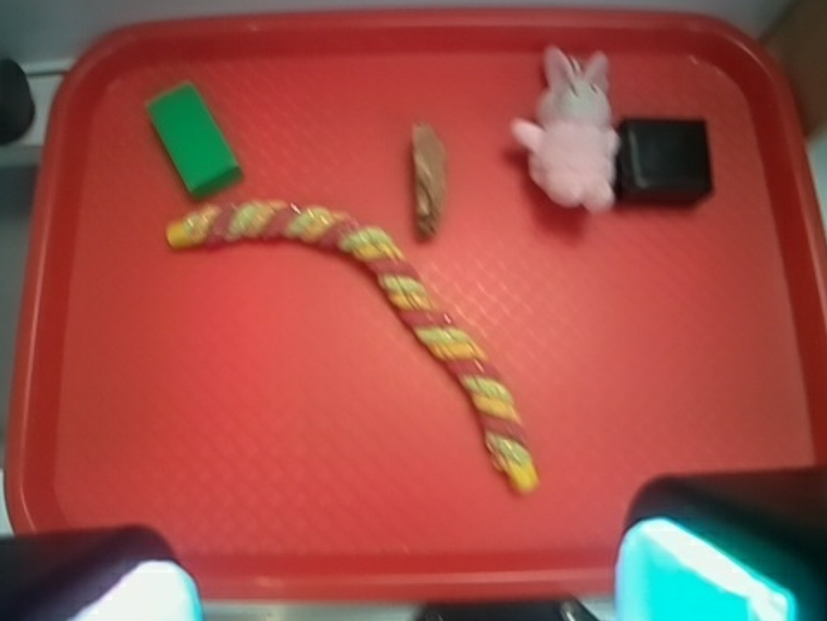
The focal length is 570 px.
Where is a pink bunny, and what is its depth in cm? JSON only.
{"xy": [574, 144], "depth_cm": 27.4}
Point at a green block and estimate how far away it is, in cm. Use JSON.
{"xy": [204, 159], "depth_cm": 28.8}
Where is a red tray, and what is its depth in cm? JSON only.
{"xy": [238, 401], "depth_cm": 27.5}
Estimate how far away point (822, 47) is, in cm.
28.6
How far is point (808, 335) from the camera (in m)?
0.28
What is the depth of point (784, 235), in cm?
29.6
